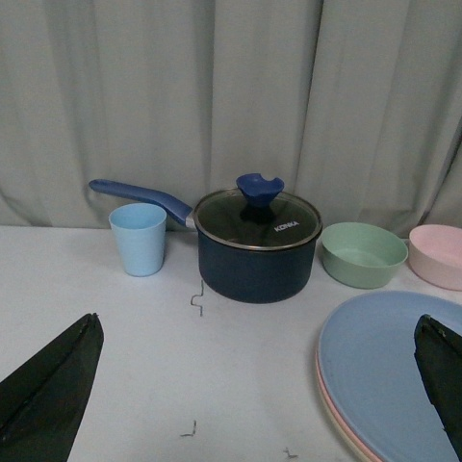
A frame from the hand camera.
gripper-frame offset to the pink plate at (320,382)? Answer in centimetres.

9.3 centimetres to the right, 23.7 centimetres down and 17.2 centimetres forward

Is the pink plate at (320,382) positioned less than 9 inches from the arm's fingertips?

no

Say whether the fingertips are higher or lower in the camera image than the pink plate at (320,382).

higher

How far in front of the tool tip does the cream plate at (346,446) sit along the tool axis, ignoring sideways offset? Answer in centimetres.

12.0 centimetres

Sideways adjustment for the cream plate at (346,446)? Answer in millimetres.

106 millimetres to the right

